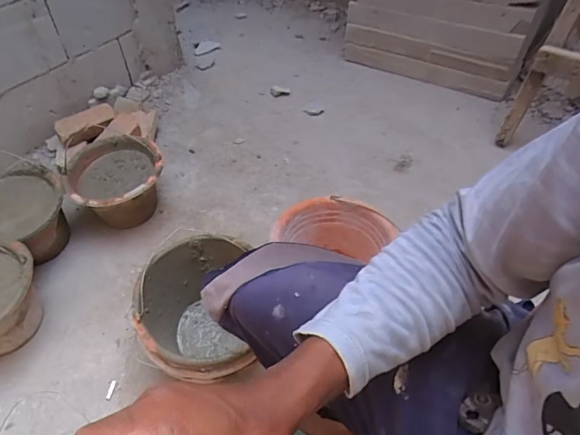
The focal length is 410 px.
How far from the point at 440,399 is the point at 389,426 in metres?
0.055

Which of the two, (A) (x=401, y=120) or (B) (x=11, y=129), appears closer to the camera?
(B) (x=11, y=129)

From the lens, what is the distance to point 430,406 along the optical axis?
407 millimetres

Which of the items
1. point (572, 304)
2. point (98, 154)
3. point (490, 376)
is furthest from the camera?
point (98, 154)

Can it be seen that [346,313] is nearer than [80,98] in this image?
Yes

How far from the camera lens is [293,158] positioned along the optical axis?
1280 millimetres

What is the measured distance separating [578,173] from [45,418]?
92.8 centimetres

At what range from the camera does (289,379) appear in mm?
283

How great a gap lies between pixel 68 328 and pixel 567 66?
4.423 feet

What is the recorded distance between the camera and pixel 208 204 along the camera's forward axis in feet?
3.771

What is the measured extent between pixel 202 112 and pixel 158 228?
550mm

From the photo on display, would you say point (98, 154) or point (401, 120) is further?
point (401, 120)

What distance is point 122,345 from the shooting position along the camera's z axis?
865 mm

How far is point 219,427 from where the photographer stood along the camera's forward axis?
0.234m

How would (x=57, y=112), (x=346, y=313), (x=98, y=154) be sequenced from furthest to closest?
(x=57, y=112), (x=98, y=154), (x=346, y=313)

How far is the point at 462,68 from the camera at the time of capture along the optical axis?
1453mm

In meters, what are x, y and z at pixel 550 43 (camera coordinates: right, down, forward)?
(0.664, -0.446, 1.117)

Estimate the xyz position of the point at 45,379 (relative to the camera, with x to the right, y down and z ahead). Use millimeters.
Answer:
(-508, 338, 818)

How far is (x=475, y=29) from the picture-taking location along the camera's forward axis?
1.347 meters

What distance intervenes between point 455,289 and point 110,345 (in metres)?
0.762

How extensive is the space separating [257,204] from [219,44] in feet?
3.383

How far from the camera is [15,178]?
100.1cm

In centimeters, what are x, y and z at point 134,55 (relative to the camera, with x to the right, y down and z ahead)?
(-56.8, -59.1, 146.1)
